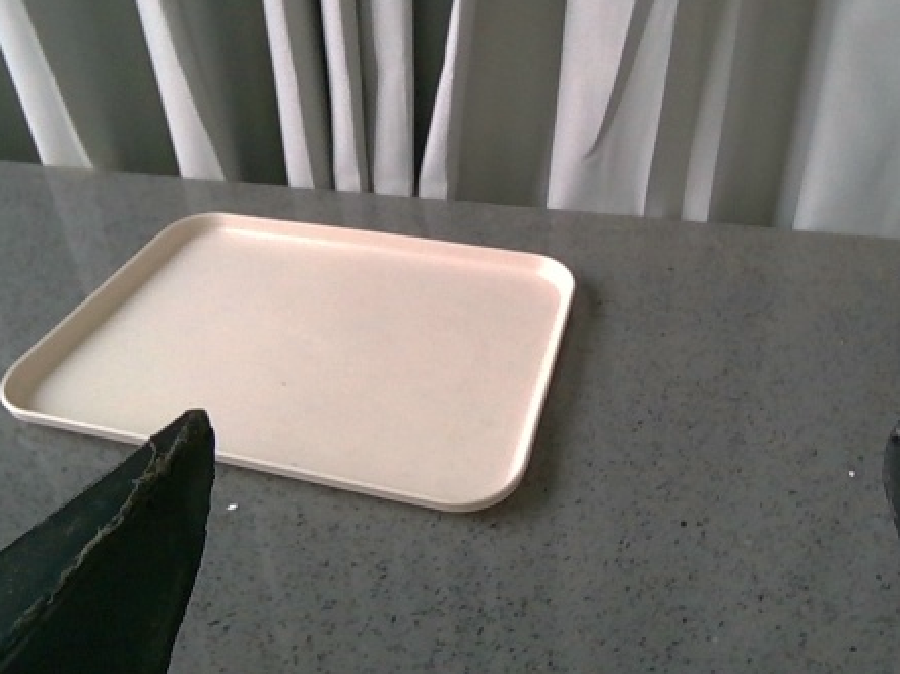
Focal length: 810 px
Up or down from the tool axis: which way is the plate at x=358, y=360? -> down
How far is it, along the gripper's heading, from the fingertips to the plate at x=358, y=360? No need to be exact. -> ~31 cm
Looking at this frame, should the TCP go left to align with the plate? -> yes
